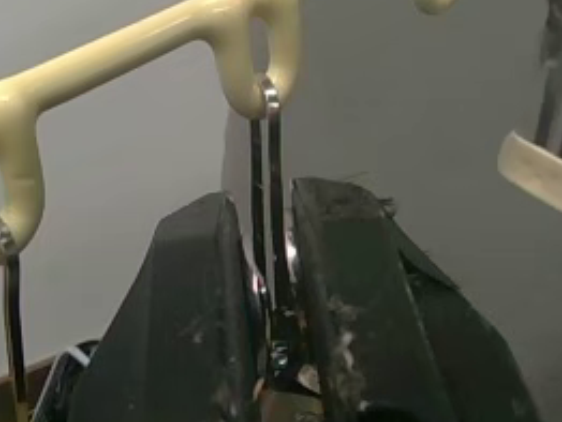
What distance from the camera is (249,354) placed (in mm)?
76

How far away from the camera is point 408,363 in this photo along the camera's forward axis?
0.234 feet

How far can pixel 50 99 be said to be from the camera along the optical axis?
9.4cm

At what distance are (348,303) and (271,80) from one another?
0.047m

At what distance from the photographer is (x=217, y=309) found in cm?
7.9

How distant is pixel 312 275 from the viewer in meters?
0.082

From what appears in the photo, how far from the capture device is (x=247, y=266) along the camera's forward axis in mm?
93

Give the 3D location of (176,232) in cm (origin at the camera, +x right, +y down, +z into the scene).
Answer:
(-1.2, 0.3, 9.6)

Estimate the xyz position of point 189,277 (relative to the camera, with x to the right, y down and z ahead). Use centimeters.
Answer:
(-0.9, 0.7, 8.5)

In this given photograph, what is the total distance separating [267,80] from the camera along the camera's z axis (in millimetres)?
115

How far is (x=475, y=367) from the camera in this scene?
0.240 feet

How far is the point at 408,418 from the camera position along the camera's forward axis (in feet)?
0.223

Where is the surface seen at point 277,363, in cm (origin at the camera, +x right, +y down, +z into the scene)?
(0.0, 1.7, 9.7)
